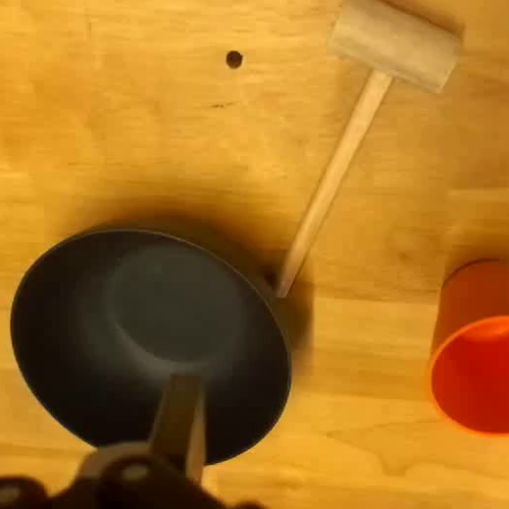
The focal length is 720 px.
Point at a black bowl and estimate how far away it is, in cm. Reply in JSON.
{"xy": [143, 307], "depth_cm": 48.2}
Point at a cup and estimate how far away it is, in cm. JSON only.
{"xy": [501, 351], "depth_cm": 43.3}
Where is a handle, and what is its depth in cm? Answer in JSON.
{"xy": [379, 81], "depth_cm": 36.9}
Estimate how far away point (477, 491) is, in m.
0.524
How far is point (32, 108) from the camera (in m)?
0.424
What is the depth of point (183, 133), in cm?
41.7
